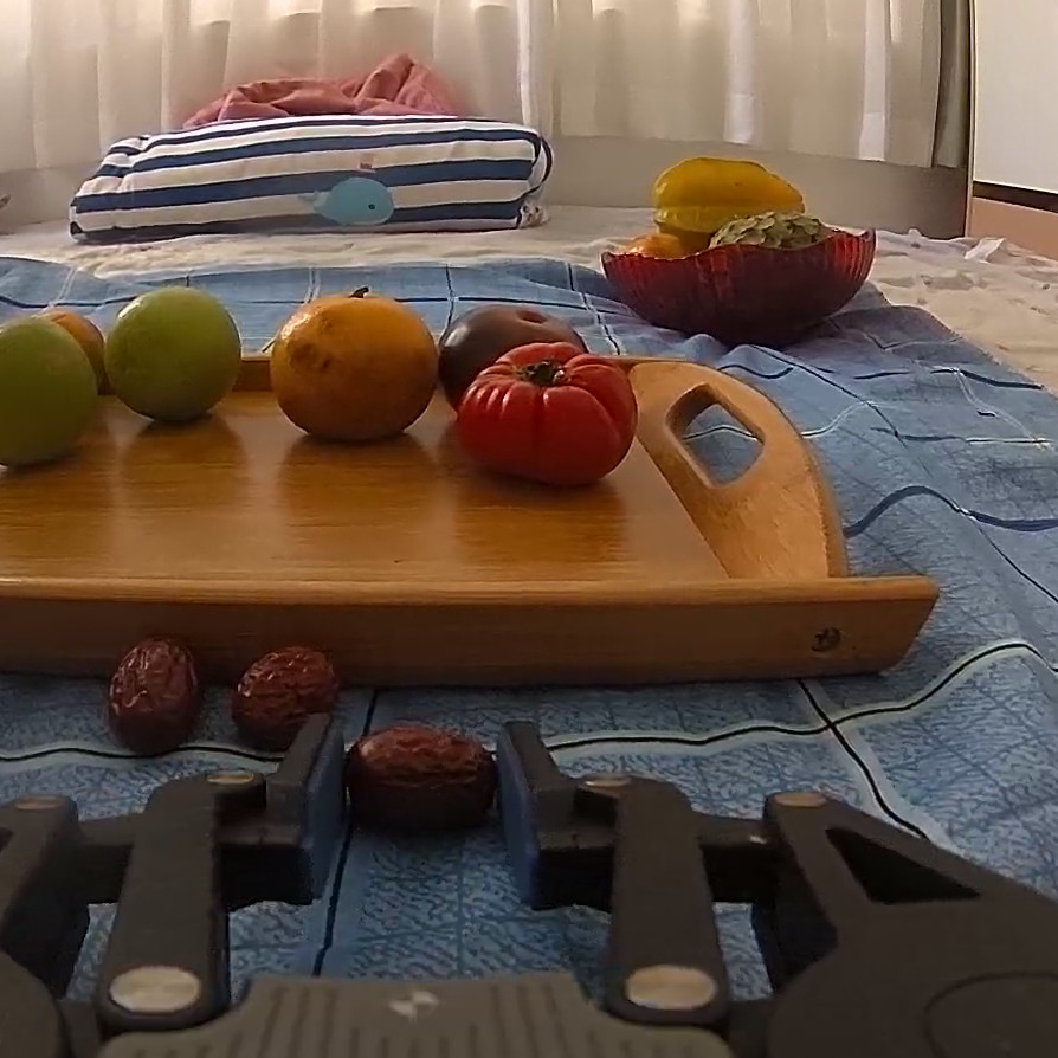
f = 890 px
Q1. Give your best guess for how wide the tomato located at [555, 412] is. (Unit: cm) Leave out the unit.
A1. 5.9

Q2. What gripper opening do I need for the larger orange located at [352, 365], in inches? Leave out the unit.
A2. 2.5

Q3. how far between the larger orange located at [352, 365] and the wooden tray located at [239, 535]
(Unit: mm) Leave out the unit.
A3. 87

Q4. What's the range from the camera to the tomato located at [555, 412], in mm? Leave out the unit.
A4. 285

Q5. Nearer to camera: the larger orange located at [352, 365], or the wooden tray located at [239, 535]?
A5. wooden tray

